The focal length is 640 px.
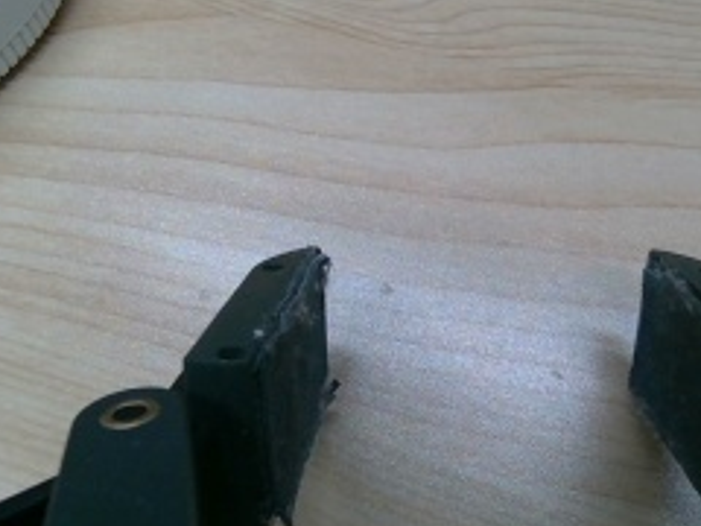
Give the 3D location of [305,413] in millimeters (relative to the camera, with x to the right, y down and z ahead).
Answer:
(-5, 19, 81)

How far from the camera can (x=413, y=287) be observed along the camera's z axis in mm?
115

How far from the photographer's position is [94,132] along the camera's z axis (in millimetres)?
142

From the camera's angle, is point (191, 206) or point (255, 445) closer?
point (255, 445)

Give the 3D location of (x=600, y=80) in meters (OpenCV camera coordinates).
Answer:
(0.056, -0.041, 0.137)

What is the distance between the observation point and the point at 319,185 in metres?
0.129

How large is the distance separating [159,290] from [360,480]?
0.051 metres

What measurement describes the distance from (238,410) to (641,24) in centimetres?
13.3

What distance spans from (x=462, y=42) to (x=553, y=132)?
0.109 ft

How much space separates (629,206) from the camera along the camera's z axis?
0.391 ft

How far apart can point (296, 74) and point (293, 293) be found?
0.264ft

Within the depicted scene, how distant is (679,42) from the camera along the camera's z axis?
141 mm

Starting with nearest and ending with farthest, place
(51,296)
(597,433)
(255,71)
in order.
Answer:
1. (597,433)
2. (51,296)
3. (255,71)

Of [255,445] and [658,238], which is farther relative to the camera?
[658,238]

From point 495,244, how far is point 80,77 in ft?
0.332

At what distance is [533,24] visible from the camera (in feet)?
0.485

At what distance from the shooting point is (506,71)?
0.141 metres

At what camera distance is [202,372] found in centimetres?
6.6

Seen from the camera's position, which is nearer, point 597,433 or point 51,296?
point 597,433

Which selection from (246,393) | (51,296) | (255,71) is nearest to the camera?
(246,393)

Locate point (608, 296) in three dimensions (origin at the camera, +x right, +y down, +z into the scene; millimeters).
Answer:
(47, 6, 110)

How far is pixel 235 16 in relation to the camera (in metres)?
0.158

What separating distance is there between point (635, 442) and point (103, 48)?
14.2 centimetres
